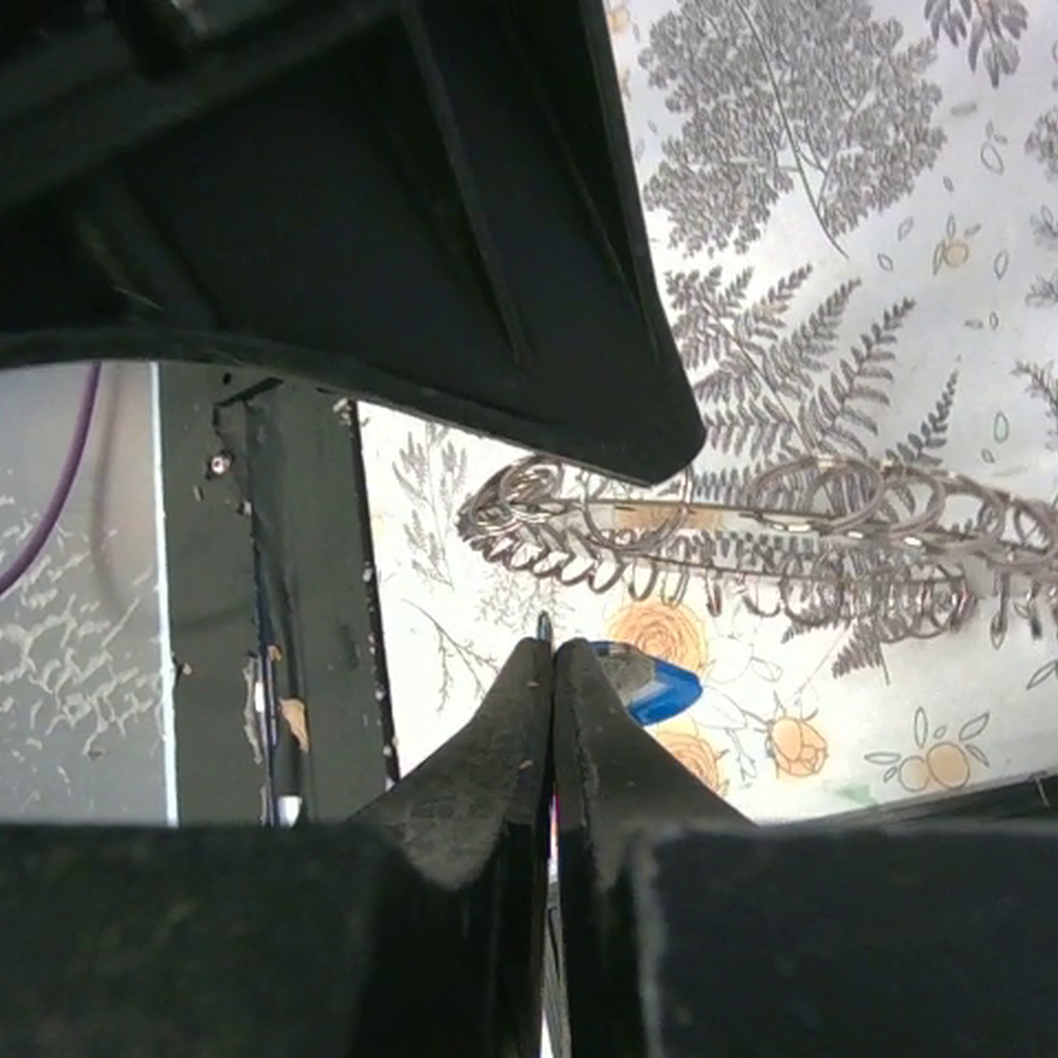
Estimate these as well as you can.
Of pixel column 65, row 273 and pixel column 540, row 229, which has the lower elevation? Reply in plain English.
It's pixel column 540, row 229.
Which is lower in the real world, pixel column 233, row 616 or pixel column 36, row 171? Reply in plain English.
It's pixel column 233, row 616.
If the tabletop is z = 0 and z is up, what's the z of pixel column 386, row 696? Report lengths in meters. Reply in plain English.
It's 0.000 meters up.
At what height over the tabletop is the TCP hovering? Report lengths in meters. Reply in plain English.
The tips are 0.166 meters up.
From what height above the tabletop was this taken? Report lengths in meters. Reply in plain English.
It's 0.296 meters up.
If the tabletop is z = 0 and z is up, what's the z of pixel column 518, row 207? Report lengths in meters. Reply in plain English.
Its height is 0.200 meters.
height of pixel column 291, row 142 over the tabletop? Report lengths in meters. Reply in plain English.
It's 0.227 meters up.
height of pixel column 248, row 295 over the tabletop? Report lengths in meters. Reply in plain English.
Its height is 0.226 meters.
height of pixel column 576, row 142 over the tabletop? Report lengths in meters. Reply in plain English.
Its height is 0.198 meters.
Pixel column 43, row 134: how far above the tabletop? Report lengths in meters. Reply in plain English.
Its height is 0.253 meters.
